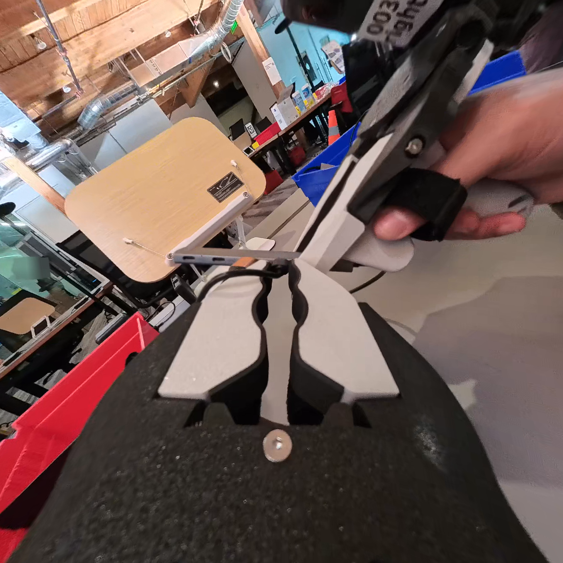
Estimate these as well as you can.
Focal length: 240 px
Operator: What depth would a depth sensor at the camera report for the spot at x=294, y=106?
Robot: 2.55 m.
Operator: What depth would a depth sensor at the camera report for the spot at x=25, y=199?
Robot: 4.48 m.
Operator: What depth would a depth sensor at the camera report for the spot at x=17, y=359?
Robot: 1.76 m.
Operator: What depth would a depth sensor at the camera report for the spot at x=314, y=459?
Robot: 0.05 m.
